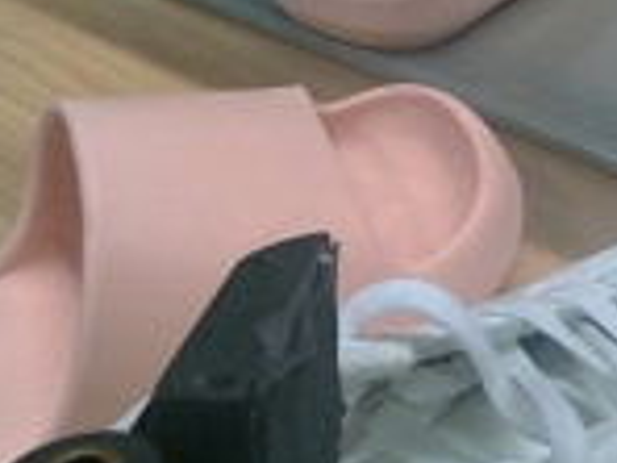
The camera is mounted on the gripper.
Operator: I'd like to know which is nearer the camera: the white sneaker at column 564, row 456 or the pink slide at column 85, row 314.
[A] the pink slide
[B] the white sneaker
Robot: [B] the white sneaker
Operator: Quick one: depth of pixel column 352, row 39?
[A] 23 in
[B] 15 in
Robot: [B] 15 in
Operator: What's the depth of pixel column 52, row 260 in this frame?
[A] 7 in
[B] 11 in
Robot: [B] 11 in
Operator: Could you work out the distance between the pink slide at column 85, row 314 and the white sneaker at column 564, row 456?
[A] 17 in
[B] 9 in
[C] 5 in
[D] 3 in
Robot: [C] 5 in
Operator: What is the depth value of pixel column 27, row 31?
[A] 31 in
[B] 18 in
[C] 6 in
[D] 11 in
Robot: [B] 18 in
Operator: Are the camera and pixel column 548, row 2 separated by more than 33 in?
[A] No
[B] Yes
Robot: [A] No
